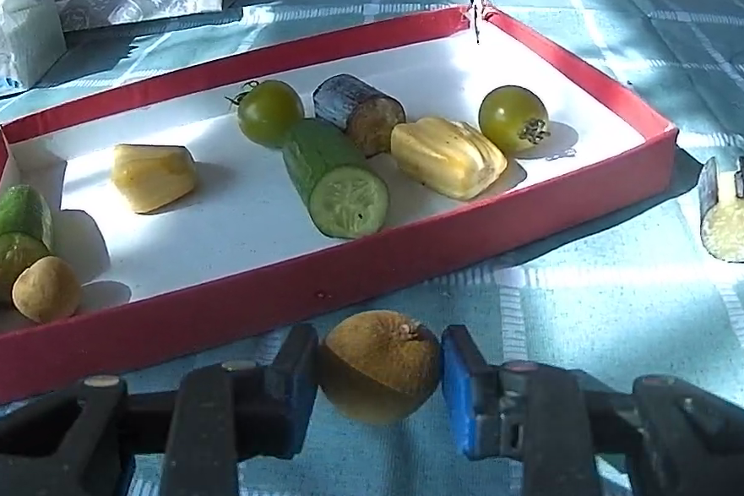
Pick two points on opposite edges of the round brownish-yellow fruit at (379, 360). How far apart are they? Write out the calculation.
Actual size ≈ 2.7 cm
Opposite edges: (379, 310), (379, 425)
Size in the image = 425 − 310 = 115 px
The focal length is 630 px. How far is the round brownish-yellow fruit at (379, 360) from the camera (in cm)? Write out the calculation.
Distance = focal length × actual size ÷ size in the image = 630 × 2.7 ÷ 115 = 14.8 cm
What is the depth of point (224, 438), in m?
0.078
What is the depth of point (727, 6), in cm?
51.7
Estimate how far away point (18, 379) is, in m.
0.192
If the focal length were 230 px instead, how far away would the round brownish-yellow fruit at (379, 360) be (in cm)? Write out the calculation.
Distance = focal length × actual size ÷ size in the image = 230 × 2.7 ÷ 115 = 5.4 cm
